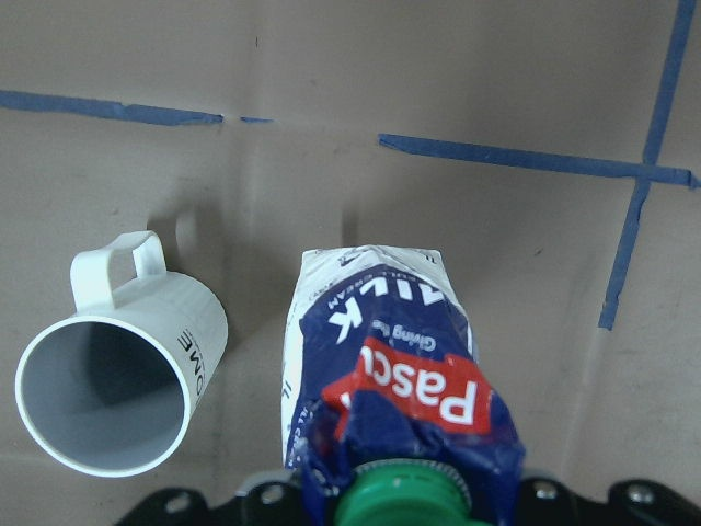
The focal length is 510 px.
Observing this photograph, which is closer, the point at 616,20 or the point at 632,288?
the point at 616,20

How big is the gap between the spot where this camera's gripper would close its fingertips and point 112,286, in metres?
0.155

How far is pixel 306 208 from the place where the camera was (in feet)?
1.022

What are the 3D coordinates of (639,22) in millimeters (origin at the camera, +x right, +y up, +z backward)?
(163, 137, -286)

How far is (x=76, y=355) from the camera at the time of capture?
269 mm

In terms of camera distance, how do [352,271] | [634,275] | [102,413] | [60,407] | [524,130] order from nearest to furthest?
[352,271], [60,407], [102,413], [524,130], [634,275]

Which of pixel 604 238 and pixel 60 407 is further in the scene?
pixel 604 238

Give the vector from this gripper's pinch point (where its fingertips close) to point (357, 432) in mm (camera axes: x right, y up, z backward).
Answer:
(-11, 21, 48)

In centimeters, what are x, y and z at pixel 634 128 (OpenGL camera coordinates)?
(16.9, 8.1, -30.3)

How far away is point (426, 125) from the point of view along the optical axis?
0.300m

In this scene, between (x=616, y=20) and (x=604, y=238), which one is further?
(x=604, y=238)

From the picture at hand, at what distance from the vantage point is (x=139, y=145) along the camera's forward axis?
29.9 cm

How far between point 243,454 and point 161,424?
3.89 inches

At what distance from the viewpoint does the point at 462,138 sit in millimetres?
302

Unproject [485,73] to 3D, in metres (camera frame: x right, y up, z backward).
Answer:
(0.077, 0.110, -0.293)

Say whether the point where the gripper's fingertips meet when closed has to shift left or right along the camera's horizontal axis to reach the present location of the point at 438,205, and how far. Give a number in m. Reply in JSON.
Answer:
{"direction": "right", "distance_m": 0.041}

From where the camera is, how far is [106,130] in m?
0.296

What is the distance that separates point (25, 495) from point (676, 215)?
0.483 metres

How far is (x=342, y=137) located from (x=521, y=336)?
0.573 feet

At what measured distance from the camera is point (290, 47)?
0.939ft

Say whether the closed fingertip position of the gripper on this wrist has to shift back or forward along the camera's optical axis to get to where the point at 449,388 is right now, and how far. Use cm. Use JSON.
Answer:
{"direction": "back", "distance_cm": 3.7}

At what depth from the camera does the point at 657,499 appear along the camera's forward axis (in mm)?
103

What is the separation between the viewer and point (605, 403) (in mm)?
352

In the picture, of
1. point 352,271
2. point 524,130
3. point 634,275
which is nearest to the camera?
point 352,271

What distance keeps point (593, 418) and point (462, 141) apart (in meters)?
0.214

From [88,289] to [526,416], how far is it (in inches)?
11.27

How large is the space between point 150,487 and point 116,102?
26.2cm
